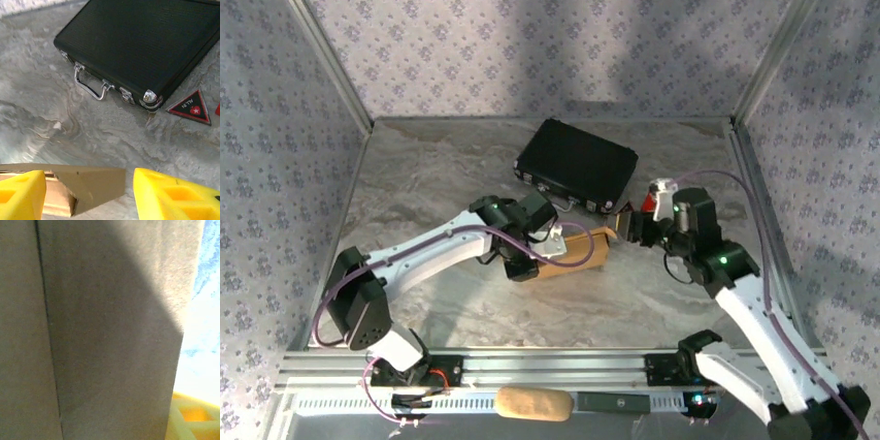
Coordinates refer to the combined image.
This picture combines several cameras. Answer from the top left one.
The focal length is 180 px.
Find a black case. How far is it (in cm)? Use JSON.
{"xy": [142, 41], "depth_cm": 31.6}
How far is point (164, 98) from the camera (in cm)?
29.4
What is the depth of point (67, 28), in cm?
42.3
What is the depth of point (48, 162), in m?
0.37
